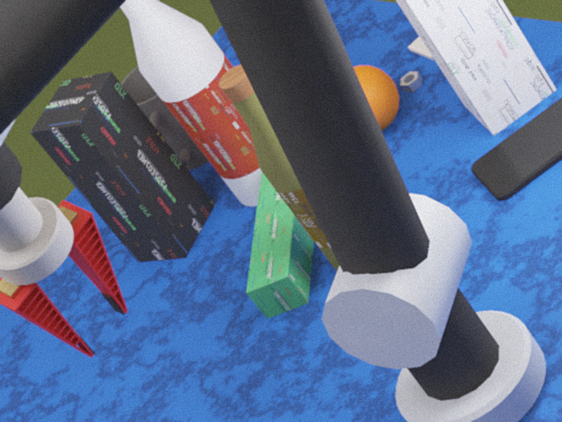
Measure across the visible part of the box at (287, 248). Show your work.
Real size ≈ 5.8 cm
Opposite edges: (252, 244), (312, 251)
Apparent size = √((312 - 252)² + (251 - 244)²) = 60 px
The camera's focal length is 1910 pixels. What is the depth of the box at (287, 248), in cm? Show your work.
Distance = focal length · real size / apparent size = 1910 · 5.8 / 60 = 184.6 cm
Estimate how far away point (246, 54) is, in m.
1.303
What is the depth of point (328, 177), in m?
1.368
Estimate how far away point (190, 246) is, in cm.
194.4
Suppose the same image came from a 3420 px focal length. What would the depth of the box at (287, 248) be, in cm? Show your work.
Distance = focal length · real size / apparent size = 3420 · 5.8 / 60 = 330.6 cm
